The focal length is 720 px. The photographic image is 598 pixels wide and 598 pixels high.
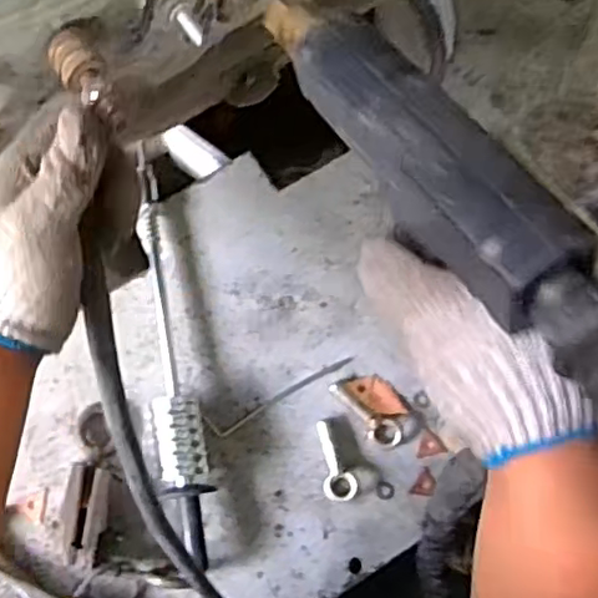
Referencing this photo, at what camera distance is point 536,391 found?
0.30 meters

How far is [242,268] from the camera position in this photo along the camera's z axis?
999mm

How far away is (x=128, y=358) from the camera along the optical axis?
937 millimetres

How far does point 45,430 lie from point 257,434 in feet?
0.91

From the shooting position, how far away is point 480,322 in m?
0.31

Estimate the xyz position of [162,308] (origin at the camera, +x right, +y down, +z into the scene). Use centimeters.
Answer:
(-18.4, 1.5, 93.7)

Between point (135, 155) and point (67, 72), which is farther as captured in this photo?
point (135, 155)

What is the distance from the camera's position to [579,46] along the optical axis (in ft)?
3.90

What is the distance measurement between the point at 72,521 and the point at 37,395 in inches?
6.78

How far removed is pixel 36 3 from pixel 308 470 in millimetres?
716

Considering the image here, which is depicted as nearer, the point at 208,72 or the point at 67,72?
the point at 67,72

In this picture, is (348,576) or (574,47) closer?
(348,576)

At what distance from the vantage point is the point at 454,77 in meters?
1.12

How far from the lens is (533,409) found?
0.30 m

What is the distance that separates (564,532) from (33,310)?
0.28 meters

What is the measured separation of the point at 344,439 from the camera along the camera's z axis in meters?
0.96

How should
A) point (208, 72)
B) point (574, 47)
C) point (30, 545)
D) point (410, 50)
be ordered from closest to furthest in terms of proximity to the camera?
point (208, 72) < point (30, 545) < point (574, 47) < point (410, 50)

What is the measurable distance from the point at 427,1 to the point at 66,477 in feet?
3.07

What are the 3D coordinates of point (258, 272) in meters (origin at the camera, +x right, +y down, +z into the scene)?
(-0.062, -0.033, 1.002)

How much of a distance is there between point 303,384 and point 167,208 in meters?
0.30

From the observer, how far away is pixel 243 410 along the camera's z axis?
3.106ft

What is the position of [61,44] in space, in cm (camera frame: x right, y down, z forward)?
(-12.1, -12.7, 36.1)

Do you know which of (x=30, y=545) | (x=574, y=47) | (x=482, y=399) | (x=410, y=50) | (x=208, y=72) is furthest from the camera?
(x=410, y=50)
